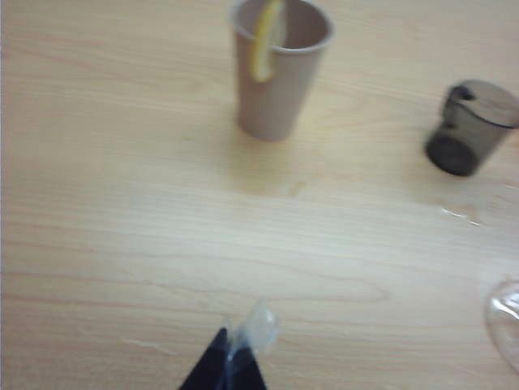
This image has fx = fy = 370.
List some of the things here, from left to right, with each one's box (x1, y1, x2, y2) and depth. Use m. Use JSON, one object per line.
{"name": "lemon slice", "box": [250, 0, 286, 83], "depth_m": 0.215}
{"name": "transparent black cup", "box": [426, 80, 519, 176], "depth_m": 0.285}

